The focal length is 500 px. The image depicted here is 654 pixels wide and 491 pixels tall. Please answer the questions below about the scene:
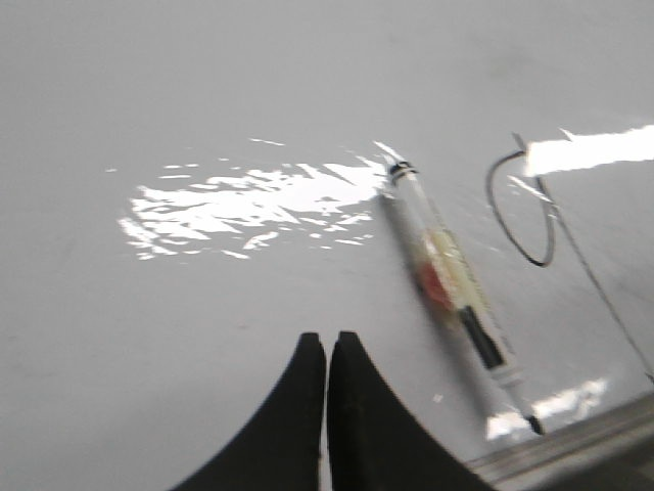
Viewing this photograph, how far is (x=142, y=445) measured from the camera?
0.185 meters

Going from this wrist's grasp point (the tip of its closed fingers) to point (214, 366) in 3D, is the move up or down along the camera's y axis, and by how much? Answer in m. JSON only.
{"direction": "down", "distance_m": 0.024}

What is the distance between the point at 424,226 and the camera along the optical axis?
0.253 metres

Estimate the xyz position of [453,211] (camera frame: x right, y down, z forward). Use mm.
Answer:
(69, -8, 275)

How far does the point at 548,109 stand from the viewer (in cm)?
34.8

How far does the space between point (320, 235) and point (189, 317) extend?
0.072 metres

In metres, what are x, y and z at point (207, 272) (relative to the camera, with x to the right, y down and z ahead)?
(-0.052, 0.021, 0.220)

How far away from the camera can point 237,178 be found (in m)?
0.245

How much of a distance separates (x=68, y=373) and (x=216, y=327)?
0.055m

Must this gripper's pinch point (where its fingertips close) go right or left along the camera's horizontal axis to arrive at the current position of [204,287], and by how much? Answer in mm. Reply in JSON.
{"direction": "left", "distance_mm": 52}

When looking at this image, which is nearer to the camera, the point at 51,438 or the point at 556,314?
the point at 51,438

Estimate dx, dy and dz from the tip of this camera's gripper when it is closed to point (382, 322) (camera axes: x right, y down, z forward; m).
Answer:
(0.026, 0.012, 0.115)

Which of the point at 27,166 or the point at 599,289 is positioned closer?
the point at 27,166

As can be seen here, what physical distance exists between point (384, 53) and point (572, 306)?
0.612ft

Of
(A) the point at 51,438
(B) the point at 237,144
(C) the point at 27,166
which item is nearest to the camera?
(A) the point at 51,438

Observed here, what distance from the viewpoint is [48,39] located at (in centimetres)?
25.2

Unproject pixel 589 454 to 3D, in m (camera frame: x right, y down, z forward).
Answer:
(0.120, 0.105, 0.234)

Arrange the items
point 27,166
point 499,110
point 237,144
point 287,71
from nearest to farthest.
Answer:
point 27,166, point 237,144, point 287,71, point 499,110

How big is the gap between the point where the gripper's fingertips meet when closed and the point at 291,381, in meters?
0.028

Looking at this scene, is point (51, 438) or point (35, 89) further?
point (35, 89)

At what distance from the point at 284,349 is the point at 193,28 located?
0.610ft

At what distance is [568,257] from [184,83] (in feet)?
0.755

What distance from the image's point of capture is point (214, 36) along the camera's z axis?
0.286m

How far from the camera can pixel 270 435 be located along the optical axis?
73 mm

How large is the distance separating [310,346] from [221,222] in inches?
5.48

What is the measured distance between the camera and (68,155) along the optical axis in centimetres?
22.6

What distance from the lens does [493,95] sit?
1.105 feet
